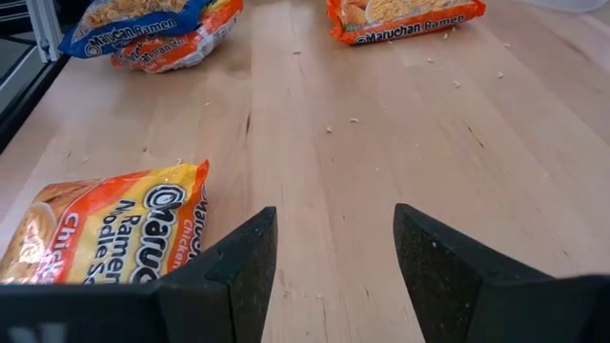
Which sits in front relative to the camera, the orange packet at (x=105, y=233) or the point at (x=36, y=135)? The nearer one is the orange packet at (x=105, y=233).
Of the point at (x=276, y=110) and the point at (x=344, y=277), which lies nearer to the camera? Looks like the point at (x=344, y=277).
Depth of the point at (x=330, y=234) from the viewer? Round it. 19 centimetres from the camera.
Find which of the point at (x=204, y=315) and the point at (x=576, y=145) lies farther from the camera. The point at (x=576, y=145) is the more distant one.
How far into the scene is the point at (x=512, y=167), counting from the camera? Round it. 20 centimetres, roughly.
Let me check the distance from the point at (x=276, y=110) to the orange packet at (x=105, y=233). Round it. About 16 centimetres, straight-line.
